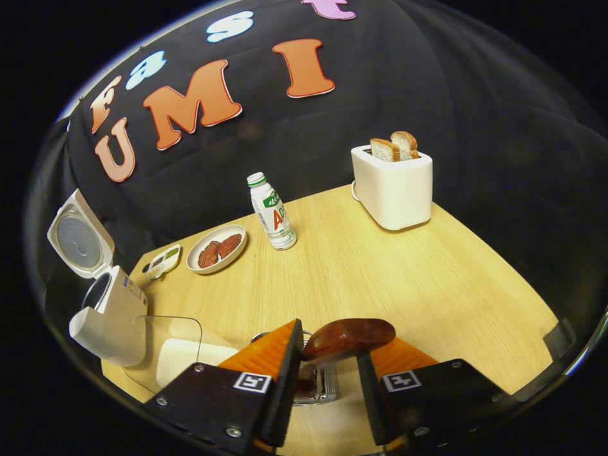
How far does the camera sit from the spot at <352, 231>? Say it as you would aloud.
Forty-five centimetres.
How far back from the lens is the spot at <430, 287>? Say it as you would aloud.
Twenty-six centimetres.
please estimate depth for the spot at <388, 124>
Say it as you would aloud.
Sixty centimetres.
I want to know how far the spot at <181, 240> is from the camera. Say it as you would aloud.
Seventy-five centimetres.
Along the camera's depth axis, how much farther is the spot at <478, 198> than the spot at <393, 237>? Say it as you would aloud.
Sixteen centimetres.
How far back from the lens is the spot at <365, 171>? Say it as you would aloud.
Thirty-nine centimetres.
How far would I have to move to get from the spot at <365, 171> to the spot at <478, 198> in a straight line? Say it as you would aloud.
Fifty-four centimetres.
